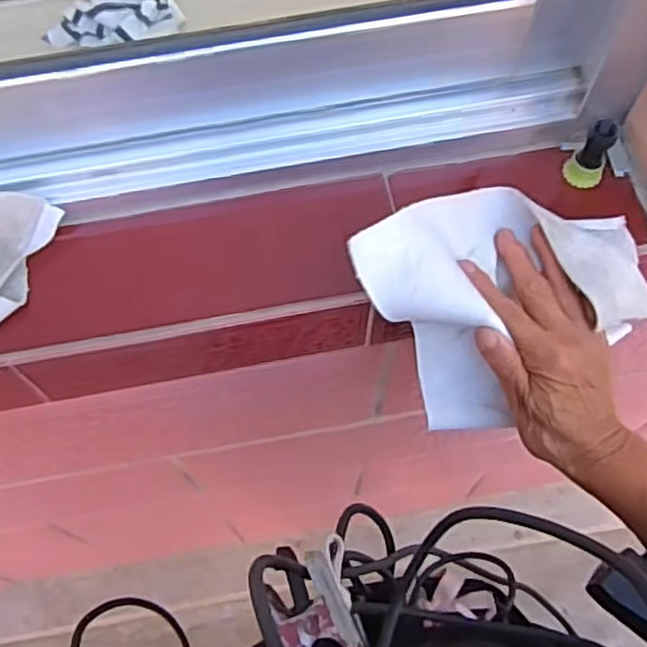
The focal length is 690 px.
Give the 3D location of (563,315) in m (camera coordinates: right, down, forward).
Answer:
(0.150, -0.005, 0.441)

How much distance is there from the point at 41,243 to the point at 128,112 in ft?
0.400

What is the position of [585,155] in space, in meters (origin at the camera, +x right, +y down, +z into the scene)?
(0.177, -0.114, 0.479)

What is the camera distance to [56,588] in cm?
124.9

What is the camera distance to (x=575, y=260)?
44.4 centimetres

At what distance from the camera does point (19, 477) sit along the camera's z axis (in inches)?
25.80

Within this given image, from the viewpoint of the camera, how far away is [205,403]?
57.4 cm

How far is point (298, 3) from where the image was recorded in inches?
22.28

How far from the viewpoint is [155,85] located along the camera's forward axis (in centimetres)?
50.9

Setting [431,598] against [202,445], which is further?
[202,445]

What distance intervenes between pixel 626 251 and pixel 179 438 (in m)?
0.412

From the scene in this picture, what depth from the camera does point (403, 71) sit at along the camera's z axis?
530mm

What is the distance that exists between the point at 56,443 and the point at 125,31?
0.345 meters

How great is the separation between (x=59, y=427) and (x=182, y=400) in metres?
0.108

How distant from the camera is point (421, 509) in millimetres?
1306

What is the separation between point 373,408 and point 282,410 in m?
0.100

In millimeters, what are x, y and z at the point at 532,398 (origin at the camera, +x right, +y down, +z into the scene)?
(126, 46, 425)

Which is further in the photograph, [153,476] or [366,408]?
[153,476]

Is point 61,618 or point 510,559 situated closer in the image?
point 61,618

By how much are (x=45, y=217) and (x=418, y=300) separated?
0.842 ft

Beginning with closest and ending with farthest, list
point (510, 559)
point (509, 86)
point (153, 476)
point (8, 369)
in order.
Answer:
point (8, 369) < point (509, 86) < point (153, 476) < point (510, 559)

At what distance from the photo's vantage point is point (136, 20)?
510mm

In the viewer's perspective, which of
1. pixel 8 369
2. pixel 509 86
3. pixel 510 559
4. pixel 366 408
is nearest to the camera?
pixel 8 369
